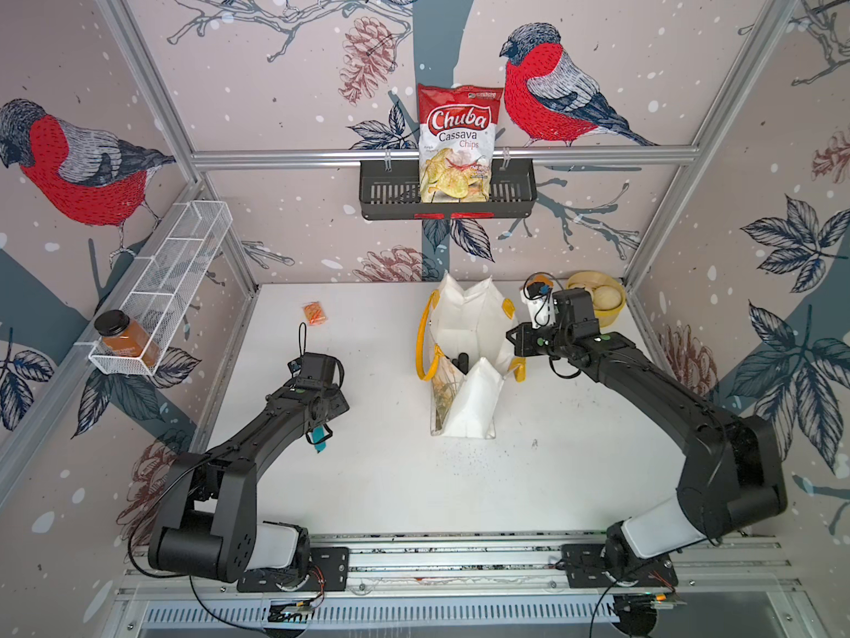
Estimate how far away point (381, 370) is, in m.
1.014
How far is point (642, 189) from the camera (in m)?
1.061
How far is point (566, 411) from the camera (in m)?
0.957
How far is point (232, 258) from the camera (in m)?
1.170
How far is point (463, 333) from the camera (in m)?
1.096
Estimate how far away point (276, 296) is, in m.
1.243
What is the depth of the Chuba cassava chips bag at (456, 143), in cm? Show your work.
Endpoints: (418, 143), (493, 143)
True size ≈ 16.5 cm
Size in pixels = 493 - 418 = 75 px
Focal length ≈ 400 px
Distance = focal length × true size / size in pixels = 400 × 16.5 / 75 = 88.0 cm
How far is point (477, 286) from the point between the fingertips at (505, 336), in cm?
13.0
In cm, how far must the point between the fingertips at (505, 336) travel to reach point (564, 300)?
21.5
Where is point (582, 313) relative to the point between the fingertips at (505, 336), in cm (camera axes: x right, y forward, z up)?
8.7, -20.6, 4.8
